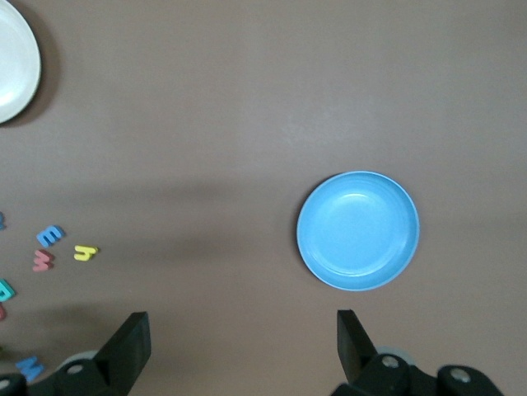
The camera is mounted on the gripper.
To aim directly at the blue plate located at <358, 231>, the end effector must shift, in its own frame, down.
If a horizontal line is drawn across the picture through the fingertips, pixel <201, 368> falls below it.
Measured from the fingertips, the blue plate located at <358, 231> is 0.402 metres away.
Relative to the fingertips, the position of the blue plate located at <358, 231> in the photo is higher.
